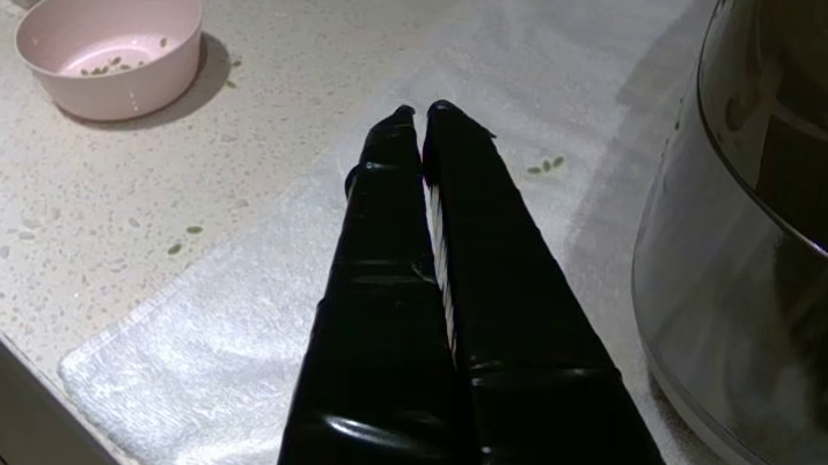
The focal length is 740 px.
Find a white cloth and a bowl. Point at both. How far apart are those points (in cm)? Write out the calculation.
White cloth: pixel (559, 52), depth ≈ 50.8 cm
Bowl: pixel (112, 31), depth ≈ 53.2 cm
Difference across the image ≈ 31.6 cm
Depth difference = 53.2 - 50.8 = 2.4 cm
Straight-line distance = √(difference across the image² + depth difference²) = √(31.6² + 2.4²) = 31.7 cm
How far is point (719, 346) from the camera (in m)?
0.235
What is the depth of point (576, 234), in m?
0.389
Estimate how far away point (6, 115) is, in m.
0.486
